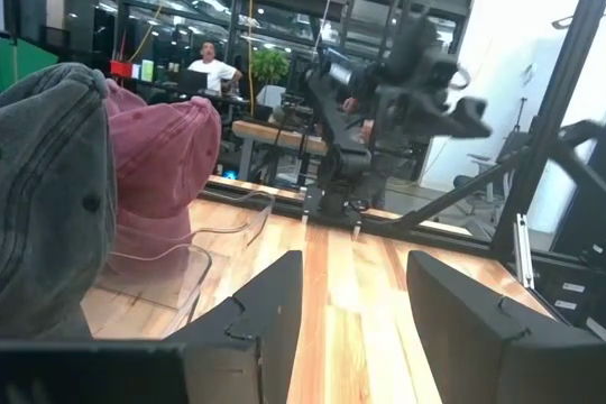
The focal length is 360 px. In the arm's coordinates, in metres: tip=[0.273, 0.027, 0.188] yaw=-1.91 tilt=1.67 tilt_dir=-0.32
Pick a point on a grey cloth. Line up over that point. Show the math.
Grey cloth: at (38, 172)
Where the gripper would land: below the picture
Gap right in the picture ≈ -0.163 m
Gap up in the picture ≈ 0.088 m
Picture right, in the arm's axes = (cos(yaw), sin(yaw)) = (cos(-1.91), sin(-1.91)) = (-0.333, -0.943)
Picture up, in the arm's axes = (-sin(yaw), cos(yaw)) = (0.943, -0.333)
Move = gap right × picture right + gap up × picture up = -0.163 × (-0.333, -0.943) + 0.088 × (0.943, -0.333) = (0.137, 0.124) m
New position = tip + move = (0.273, 0.027) + (0.137, 0.124) = (0.410, 0.151) m
Distance to move = √(0.137² + 0.124²) = 0.185 m
Lined up before the move (within 0.02 m)? 0.185 ≥ 0.02, so no
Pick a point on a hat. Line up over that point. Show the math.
Hat: at (163, 134)
Where the gripper would land: below the picture
Gap right in the picture ≈ -0.172 m
Gap up in the picture ≈ 0.259 m
Picture right, in the arm's axes = (cos(yaw), sin(yaw)) = (cos(-1.91), sin(-1.91)) = (-0.333, -0.943)
Picture up, in the arm's axes = (-sin(yaw), cos(yaw)) = (0.943, -0.333)
Move = gap right × picture right + gap up × picture up = -0.172 × (-0.333, -0.943) + 0.259 × (0.943, -0.333) = (0.302, 0.076) m
New position = tip + move = (0.273, 0.027) + (0.302, 0.076) = (0.575, 0.103) m
Distance to move = √(0.302² + 0.076²) = 0.311 m
Lined up before the move (within 0.02 m)? 0.311 ≥ 0.02, so no
